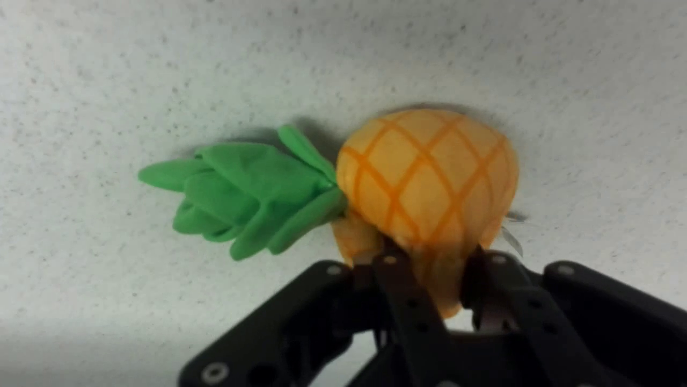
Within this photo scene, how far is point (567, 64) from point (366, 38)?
0.090 m

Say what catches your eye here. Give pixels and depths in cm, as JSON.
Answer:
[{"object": "pineapple plushie", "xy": [423, 166], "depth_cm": 14.5}]

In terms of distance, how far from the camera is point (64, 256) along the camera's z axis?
0.220 meters

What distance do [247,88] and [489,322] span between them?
0.131m

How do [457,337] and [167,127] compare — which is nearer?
[457,337]

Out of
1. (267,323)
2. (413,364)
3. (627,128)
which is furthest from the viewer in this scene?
(627,128)

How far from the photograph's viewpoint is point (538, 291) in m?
0.102

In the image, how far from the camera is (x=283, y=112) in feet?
0.584

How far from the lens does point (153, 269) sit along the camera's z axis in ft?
0.756

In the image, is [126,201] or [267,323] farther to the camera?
[126,201]

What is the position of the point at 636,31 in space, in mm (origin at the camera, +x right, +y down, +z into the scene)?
(123, -69, 167)

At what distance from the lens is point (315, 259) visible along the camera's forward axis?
0.232 m

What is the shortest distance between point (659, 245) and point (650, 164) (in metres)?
0.071

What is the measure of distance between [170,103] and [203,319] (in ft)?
0.498

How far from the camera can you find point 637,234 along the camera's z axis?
241 millimetres

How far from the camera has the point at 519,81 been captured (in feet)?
0.581

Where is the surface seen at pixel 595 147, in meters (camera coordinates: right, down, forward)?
(0.128, -0.024, 0.201)

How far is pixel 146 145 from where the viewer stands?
7.20 inches
